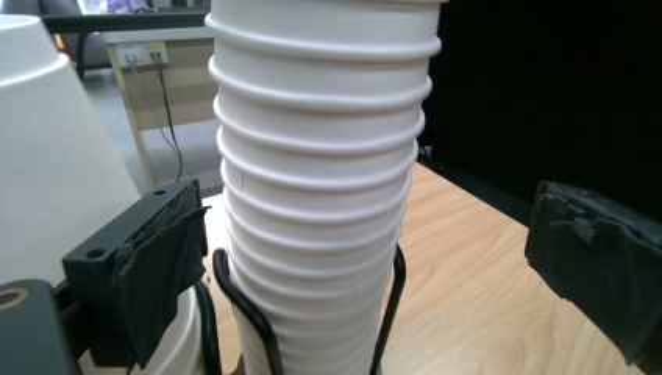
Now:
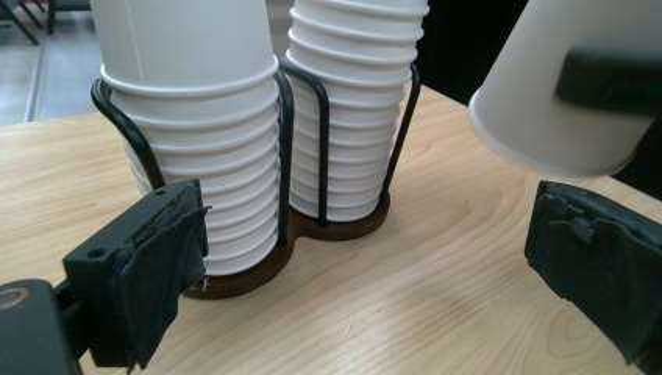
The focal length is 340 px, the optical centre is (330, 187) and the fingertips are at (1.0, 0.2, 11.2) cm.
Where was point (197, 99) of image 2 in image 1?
out of view
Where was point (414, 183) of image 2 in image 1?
[415, 336]
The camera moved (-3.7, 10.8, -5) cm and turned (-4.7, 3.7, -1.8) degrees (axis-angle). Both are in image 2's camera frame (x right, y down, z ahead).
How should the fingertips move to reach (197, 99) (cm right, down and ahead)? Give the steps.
Match in image 1: out of view, so can't triangulate
Depth by eye ≈ 15.1 cm
Right of the camera = (x - centre x) · depth / focal length = (197 - 330) · 15.1 / 340 = -5.9 cm
Down from the camera = (y - centre y) · depth / focal length = (99 - 187) · 15.1 / 340 = -3.9 cm
From the fingertips = (right, down, depth) - fingertips = (-5.9, -3.9, 15.1) - (1.0, 0.2, 11.2) = (-6.9, -4.1, 3.9) cm
Between the fingers? no
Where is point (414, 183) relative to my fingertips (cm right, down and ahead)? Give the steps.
Match in image 1: (415, 336)
Lens distortion: small
Corrected for the turn = (415, 336) rotated by (4.7, -3.7, 1.8) degrees = (386, 304)
Parallax in y = 304 - 183 = 121 px
Pixels from centre = 304 - 187 = 117 px
Depth = (focal length · move down - pixels from centre · move ahead) / parallax = (340 · 10.8 - 117 · (-5)) / 121 = (3672 - (-585)) / 121 = 4257 / 121 = 35.2 cm
Right of the camera = (x - centre x) · depth / focal length = (414 - 330) · 35.2 / 340 = 8.7 cm
Down from the camera = (y - centre y) · depth / focal length = (183 - 187) · 35.2 / 340 = -0.4 cm
From the fingertips = (right, down, depth) - fingertips = (8.7, -0.4, 35.2) - (1.0, 0.2, 11.2) = (7.7, -0.6, 24.0) cm
Between the fingers? no
